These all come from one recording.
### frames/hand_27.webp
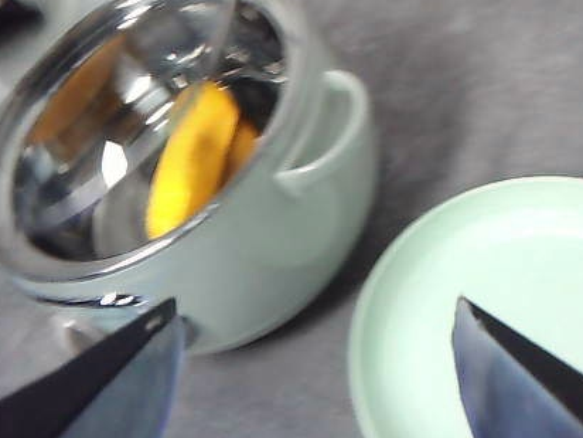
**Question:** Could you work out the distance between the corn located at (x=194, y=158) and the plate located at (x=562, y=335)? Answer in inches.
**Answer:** 9.7 inches.

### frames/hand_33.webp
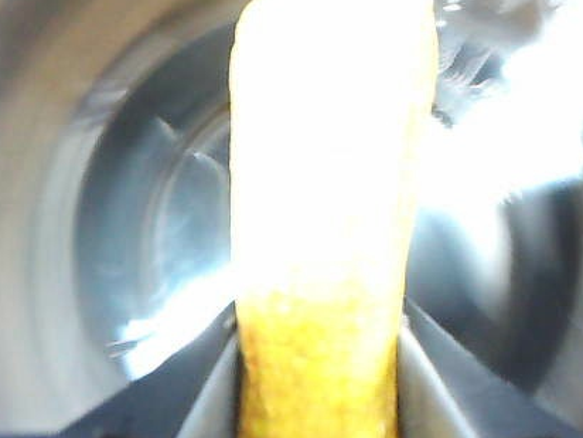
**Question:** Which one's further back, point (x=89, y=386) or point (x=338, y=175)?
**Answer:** Point (x=89, y=386).

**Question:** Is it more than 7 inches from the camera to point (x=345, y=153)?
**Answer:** No.

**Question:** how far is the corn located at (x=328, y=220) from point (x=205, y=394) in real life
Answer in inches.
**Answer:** 1.3 inches.

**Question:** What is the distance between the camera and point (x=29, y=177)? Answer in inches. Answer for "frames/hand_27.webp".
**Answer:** 17.5 inches.

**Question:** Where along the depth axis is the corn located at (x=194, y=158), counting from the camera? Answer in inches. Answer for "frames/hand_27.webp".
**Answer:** 16.7 inches.

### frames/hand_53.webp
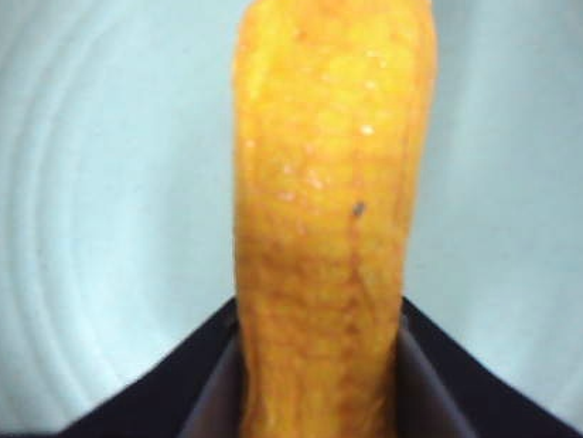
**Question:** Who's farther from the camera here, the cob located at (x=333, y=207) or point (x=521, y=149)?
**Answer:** Point (x=521, y=149).

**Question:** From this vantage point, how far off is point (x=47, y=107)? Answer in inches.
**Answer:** 6.3 inches.

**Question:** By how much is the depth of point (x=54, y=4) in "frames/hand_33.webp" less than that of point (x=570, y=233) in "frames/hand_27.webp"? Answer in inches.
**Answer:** 6.2 inches.

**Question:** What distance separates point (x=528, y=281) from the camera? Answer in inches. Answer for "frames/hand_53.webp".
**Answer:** 6.5 inches.

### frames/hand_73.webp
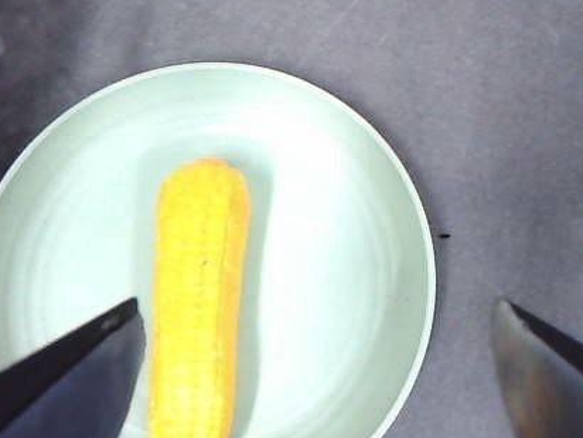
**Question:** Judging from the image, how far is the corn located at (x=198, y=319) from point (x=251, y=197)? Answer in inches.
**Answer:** 2.9 inches.

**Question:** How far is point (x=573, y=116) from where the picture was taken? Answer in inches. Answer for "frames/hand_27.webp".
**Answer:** 16.0 inches.

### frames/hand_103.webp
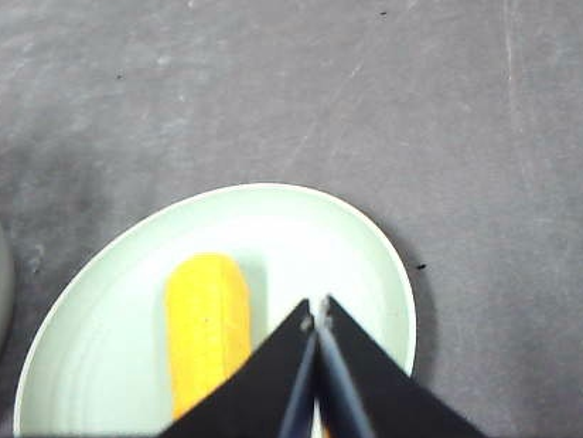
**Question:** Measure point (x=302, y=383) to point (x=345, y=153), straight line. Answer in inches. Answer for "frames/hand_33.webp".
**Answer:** 1.5 inches.

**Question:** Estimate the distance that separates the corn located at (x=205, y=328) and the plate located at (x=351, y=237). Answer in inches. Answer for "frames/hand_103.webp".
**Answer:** 3.6 inches.

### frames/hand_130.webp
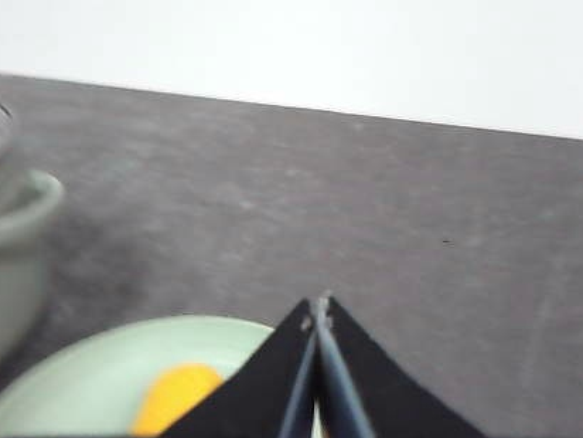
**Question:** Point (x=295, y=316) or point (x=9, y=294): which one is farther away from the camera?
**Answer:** Point (x=9, y=294).

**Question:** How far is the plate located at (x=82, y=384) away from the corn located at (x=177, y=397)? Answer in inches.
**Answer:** 3.1 inches.

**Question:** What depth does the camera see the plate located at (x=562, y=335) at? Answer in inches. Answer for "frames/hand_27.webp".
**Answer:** 13.5 inches.

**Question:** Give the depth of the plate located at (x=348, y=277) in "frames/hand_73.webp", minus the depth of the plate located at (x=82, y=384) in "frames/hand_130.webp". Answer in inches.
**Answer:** -3.4 inches.

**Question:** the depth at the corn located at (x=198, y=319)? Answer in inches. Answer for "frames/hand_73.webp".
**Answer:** 10.2 inches.

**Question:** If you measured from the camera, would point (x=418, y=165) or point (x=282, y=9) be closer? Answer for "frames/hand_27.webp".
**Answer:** Point (x=282, y=9).

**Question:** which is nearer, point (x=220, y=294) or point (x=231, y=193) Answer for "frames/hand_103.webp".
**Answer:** Point (x=220, y=294).

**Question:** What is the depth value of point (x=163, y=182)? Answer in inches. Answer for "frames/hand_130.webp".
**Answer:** 25.6 inches.

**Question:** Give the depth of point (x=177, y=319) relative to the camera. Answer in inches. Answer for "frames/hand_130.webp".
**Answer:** 16.4 inches.

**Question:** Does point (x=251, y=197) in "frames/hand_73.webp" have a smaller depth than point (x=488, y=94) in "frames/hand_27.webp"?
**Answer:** Yes.

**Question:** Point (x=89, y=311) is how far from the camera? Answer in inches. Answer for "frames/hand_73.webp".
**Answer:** 11.7 inches.

